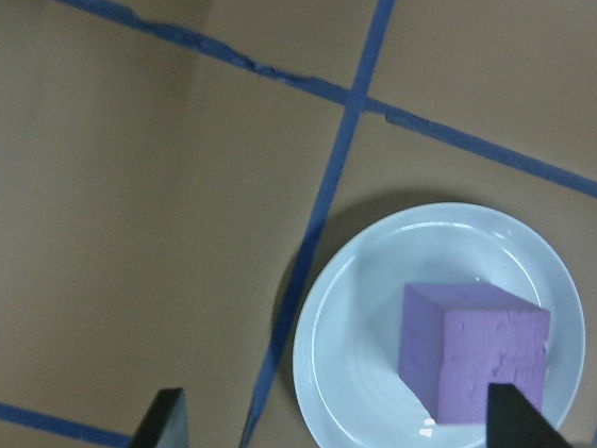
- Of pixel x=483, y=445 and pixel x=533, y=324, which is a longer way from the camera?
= pixel x=483, y=445
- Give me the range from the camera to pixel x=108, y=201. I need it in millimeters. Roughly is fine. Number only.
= 291
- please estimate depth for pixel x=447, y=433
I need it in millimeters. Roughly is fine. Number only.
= 328
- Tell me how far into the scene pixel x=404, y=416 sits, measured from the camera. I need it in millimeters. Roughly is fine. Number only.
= 322
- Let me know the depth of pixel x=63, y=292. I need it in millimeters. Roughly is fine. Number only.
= 295
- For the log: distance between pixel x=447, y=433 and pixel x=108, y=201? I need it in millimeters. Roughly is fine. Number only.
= 263
